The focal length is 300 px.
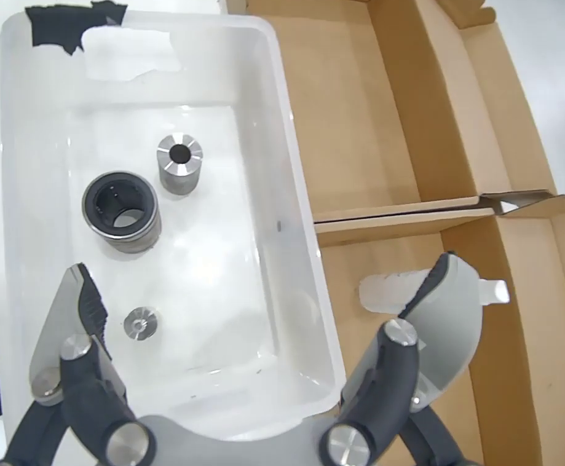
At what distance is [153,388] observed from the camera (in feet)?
0.788

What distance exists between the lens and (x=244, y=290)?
11.28 inches

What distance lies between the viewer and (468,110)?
359mm

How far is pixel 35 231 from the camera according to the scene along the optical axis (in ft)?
0.671

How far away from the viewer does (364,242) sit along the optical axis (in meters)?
0.338

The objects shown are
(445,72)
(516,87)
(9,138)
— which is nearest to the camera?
(9,138)

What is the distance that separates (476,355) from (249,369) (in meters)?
0.266

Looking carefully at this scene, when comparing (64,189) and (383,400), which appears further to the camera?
(64,189)

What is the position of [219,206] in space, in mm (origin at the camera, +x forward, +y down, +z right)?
(294, -27, -66)

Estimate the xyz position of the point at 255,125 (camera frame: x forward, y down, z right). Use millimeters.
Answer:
(282, -103, -28)

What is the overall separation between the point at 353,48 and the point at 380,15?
63 millimetres

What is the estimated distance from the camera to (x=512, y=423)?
309 millimetres

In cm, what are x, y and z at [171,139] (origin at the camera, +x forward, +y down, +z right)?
(24.0, -7.9, -9.4)

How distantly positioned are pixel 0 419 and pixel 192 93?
1.765 ft

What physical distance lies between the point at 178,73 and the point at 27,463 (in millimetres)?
286

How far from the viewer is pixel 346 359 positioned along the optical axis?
0.995 feet

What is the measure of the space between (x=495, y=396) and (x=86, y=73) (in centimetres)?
52.1

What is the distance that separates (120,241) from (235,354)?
148mm

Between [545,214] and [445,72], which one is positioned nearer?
[445,72]

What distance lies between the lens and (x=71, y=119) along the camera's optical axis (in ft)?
0.856

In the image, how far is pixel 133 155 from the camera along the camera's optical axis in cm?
27.4

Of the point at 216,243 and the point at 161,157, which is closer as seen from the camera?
the point at 161,157

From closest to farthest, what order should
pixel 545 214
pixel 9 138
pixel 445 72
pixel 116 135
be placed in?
1. pixel 9 138
2. pixel 116 135
3. pixel 445 72
4. pixel 545 214
